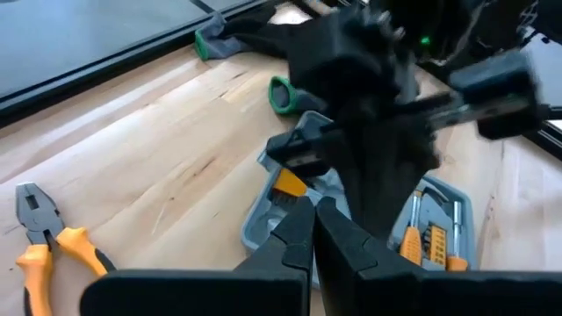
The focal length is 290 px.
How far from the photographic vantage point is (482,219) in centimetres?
39.8

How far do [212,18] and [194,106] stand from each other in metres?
0.159

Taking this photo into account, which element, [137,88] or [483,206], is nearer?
[137,88]

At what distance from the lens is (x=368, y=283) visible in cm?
5.1

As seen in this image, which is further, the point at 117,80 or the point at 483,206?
the point at 483,206

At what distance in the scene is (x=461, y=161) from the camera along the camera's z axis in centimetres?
45.5

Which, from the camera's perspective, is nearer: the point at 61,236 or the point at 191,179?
the point at 61,236

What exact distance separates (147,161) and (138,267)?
0.109 m

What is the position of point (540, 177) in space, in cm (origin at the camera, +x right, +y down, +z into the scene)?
(45.3, 3.1, 49.5)

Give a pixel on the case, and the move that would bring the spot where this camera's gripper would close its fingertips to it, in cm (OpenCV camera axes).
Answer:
(467, 230), offset (21.5, 6.7, 23.5)

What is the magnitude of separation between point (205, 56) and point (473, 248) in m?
0.427

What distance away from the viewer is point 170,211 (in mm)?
277

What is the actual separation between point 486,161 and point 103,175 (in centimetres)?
55.9

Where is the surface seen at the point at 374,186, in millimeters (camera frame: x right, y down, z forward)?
(58, 16, 179)

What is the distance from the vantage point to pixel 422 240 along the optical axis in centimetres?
32.9

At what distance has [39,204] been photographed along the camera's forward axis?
0.762ft

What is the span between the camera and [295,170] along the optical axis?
272mm

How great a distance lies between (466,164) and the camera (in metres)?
0.456
